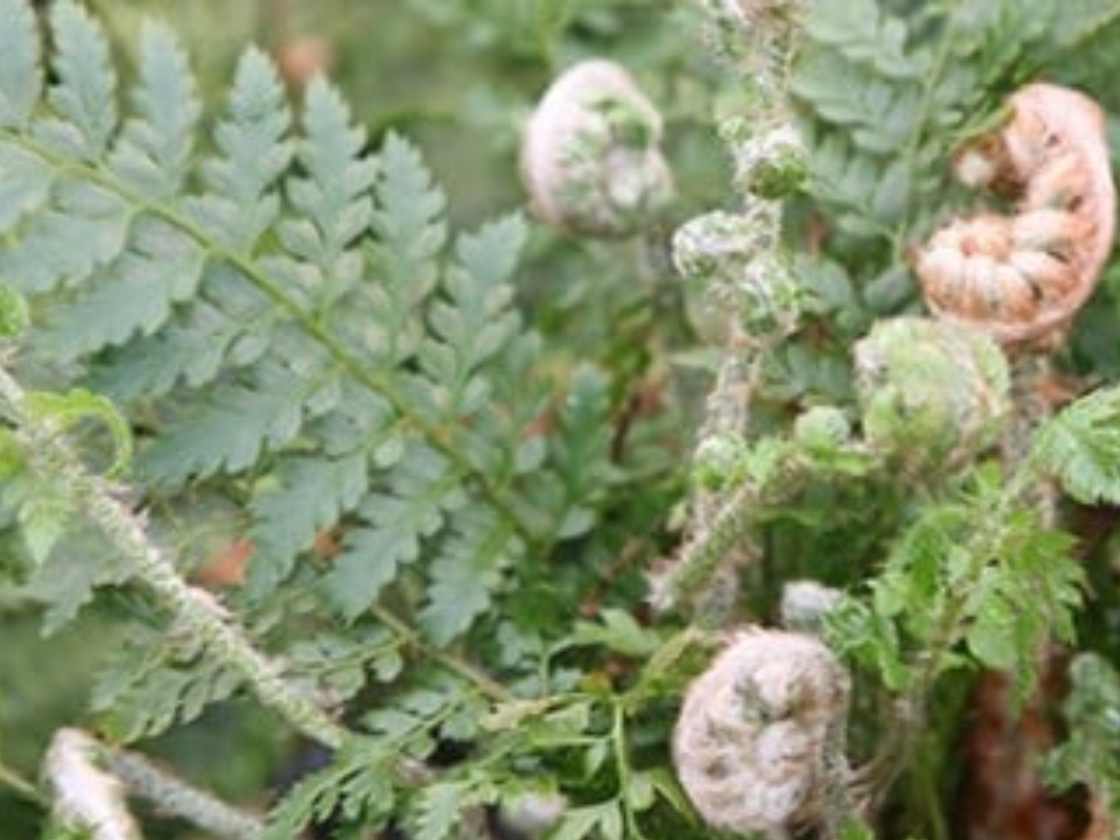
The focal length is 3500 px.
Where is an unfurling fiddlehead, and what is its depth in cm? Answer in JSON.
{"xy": [1041, 225], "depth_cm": 61.0}
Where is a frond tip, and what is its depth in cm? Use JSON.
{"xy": [764, 736], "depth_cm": 58.8}
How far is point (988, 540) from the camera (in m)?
0.568
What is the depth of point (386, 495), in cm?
66.6
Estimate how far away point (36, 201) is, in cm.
63.6
